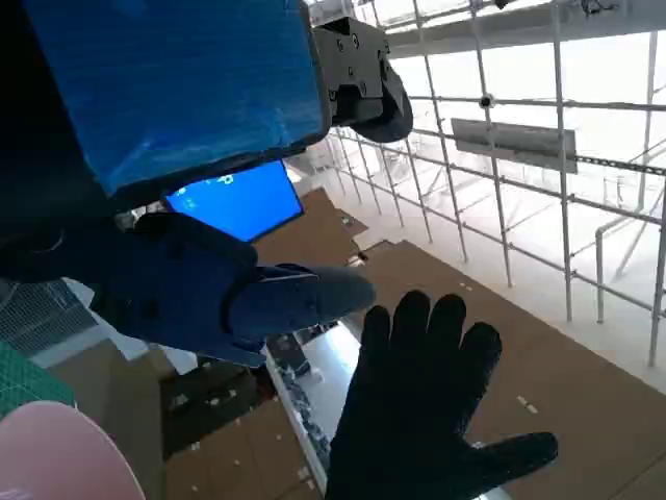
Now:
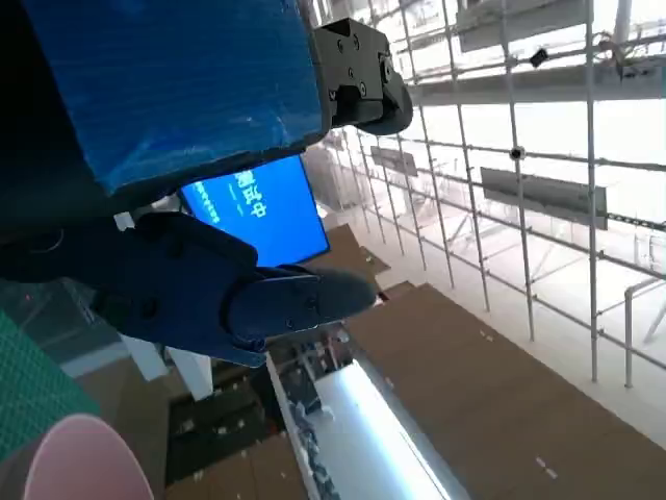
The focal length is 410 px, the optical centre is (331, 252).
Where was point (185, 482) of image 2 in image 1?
[183, 454]
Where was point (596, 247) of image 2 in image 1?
[567, 191]
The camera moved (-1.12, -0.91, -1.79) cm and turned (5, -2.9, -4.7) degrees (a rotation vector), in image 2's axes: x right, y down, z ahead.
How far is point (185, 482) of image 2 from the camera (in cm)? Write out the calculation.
In image 1: (183, 454)
Lens distortion: small
Without the rotation = (183, 454) rotated by (-5, 2.9, 4.7) degrees = (182, 484)
Parallax in x = 182 - 185 = -3 px, too small to triangulate
Depth ≈ 239.5 cm
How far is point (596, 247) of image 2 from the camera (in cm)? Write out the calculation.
In image 1: (567, 191)
Lens distortion: small
Without the rotation = (567, 191) rotated by (-5, 2.9, 4.7) degrees = (597, 247)
Parallax in x = 597 - 596 = 1 px, too small to triangulate
Depth ≈ 280.7 cm
